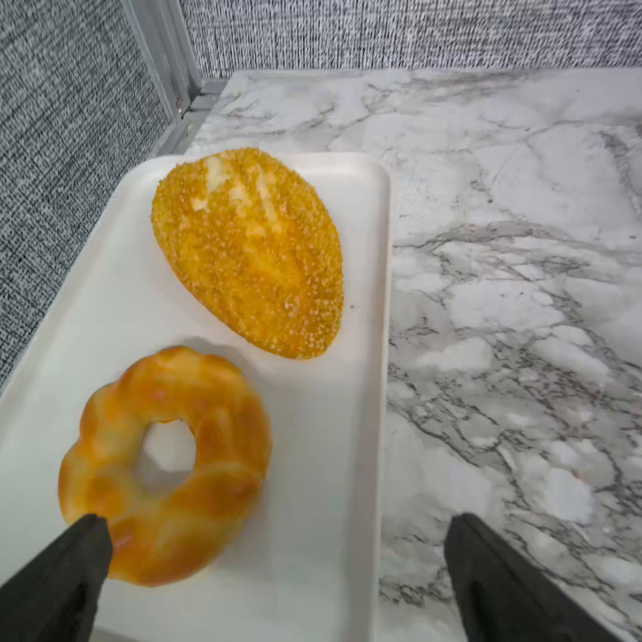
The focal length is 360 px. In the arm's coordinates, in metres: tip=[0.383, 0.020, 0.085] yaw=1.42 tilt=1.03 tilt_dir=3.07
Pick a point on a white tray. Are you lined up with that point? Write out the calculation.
White tray: pixel (289, 585)
Going straight down, the gripper lands at: (293, 544)
Gap right in the image: about -0.003 m
Gap up in the image: about -0.015 m
Image right, in the arm's axes = (cos(yaw), sin(yaw)) = (cos(1.42), sin(1.42)) = (0.150, 0.989)
Image up, in the arm's axes = (-sin(yaw), cos(yaw)) = (-0.989, 0.150)
Move = gap right * image right + gap up * image up = -0.003 * (0.150, 0.989) + (-0.015) * (-0.989, 0.150) = (0.014, -0.005) m
Target = tip + move = (0.383, 0.020) + (0.014, -0.005) = (0.397, 0.015) m
Distance to move = sqrt(0.014^2 + (-0.005)^2) = 0.015 m
Lined up (within 0.02 m)? 0.015 < 0.02, so yes
